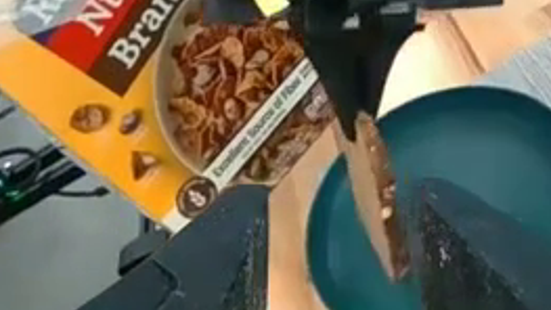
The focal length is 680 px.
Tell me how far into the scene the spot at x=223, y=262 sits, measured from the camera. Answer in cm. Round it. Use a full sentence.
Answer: Along the camera's viewing axis, the spot at x=223, y=262 is 8 cm out.
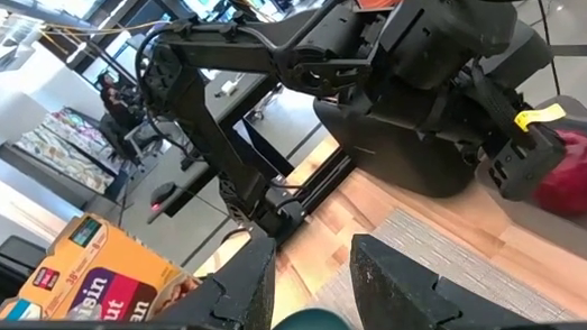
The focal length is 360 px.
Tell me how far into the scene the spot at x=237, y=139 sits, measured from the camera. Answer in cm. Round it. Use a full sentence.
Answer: Along the camera's viewing axis, the spot at x=237, y=139 is 123 cm out.
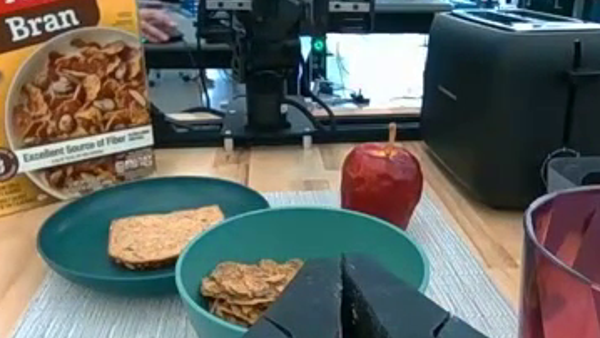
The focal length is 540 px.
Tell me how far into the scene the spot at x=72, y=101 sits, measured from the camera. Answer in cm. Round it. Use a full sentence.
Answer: Along the camera's viewing axis, the spot at x=72, y=101 is 57 cm out.
